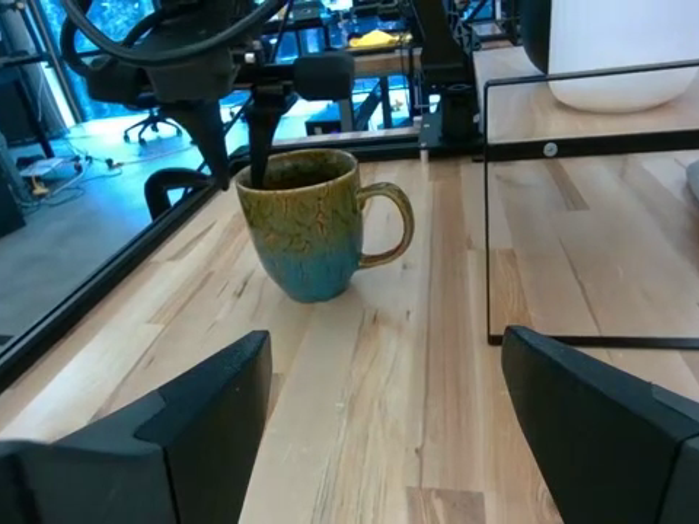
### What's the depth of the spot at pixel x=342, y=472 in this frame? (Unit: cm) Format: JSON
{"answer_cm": 26.8}

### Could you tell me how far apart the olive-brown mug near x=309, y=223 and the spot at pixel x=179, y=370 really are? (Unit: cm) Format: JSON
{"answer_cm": 15.3}

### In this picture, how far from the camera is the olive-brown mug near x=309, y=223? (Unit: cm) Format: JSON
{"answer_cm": 36.8}

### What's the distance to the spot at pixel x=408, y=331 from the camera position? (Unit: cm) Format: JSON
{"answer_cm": 37.4}

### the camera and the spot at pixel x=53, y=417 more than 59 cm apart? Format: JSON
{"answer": false}

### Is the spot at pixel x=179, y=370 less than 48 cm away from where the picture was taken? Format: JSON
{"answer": true}

